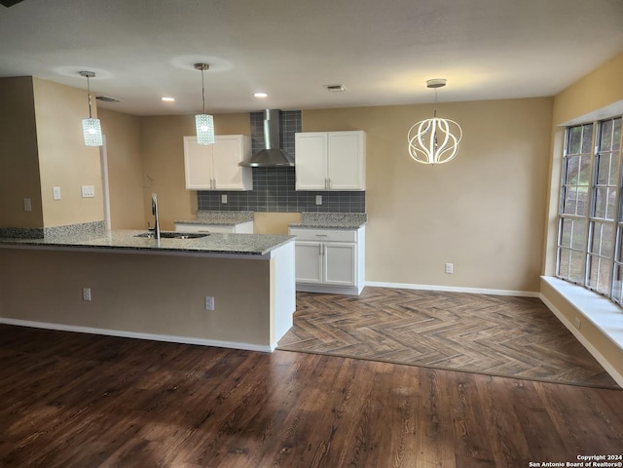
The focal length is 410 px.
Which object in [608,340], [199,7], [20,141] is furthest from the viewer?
[20,141]

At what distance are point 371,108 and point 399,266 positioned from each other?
206 cm

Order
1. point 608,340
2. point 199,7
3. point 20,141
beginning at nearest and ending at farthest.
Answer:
point 199,7, point 608,340, point 20,141

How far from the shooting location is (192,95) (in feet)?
14.5

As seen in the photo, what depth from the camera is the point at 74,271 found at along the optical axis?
12.3 feet

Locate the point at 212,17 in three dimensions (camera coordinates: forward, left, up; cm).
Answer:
(232, 56, 124)

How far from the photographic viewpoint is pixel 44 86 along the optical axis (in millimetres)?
3756

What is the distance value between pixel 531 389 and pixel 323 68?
2.87 m

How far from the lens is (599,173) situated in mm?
3797

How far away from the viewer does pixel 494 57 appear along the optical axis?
10.1ft

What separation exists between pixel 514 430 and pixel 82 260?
12.0 feet

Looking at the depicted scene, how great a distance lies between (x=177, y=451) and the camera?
211cm

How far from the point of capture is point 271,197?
5645mm

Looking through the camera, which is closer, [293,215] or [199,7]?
[199,7]

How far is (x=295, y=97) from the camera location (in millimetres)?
4598

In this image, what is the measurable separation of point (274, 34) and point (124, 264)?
2.35 meters

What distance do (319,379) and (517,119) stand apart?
150 inches

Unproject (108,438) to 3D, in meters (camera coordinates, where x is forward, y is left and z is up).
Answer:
(2.22, 1.11, -1.12)

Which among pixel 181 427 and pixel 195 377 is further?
pixel 195 377

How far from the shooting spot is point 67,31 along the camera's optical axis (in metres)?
2.54

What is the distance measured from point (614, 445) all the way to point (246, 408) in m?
2.05

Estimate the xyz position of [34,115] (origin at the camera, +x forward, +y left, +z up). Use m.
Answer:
(3.69, 2.52, 1.08)

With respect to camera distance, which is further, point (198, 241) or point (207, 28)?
point (198, 241)
